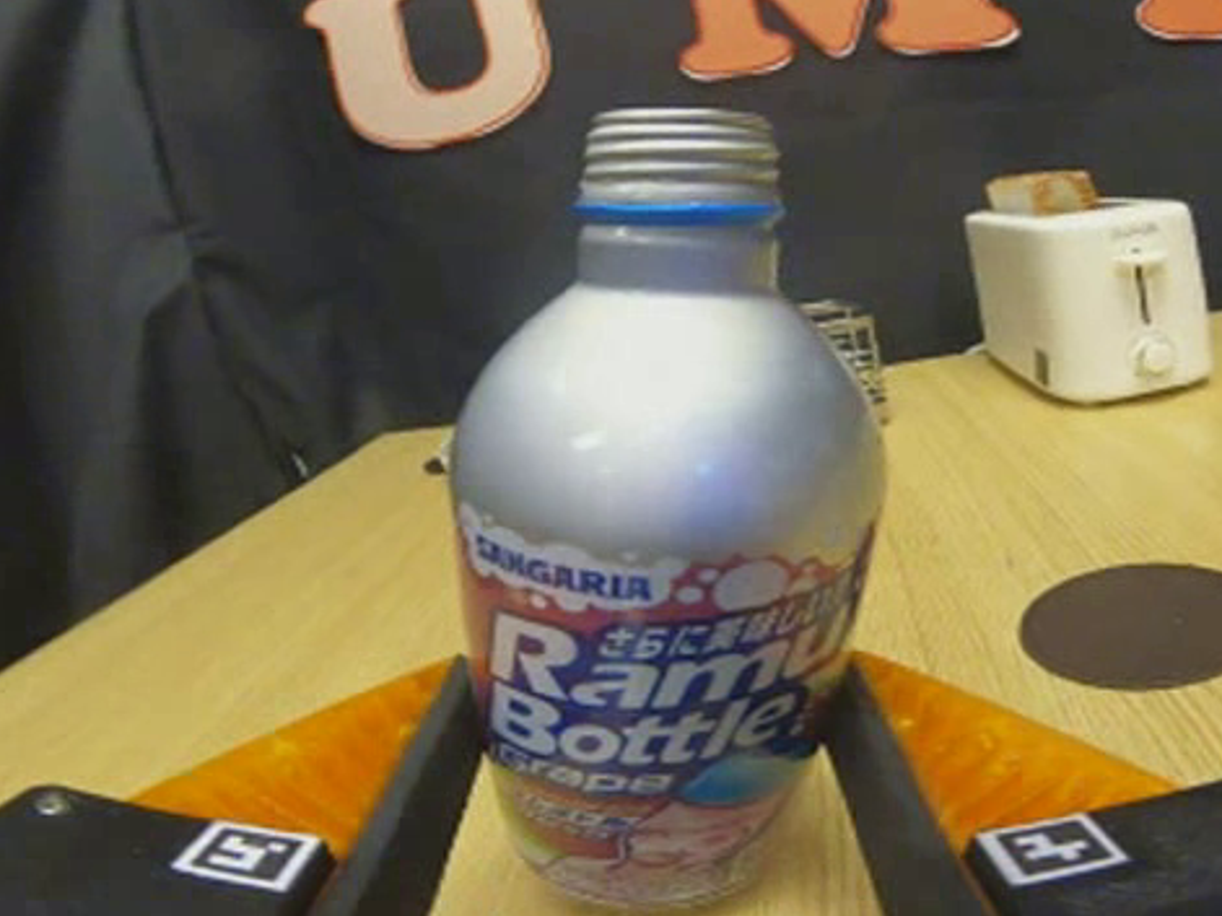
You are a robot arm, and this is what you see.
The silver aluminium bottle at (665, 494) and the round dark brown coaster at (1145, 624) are 28 centimeters apart.
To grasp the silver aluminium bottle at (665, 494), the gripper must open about 6 centimeters.
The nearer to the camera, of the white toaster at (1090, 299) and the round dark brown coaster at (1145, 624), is the round dark brown coaster.
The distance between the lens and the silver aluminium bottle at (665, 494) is 10 centimeters.
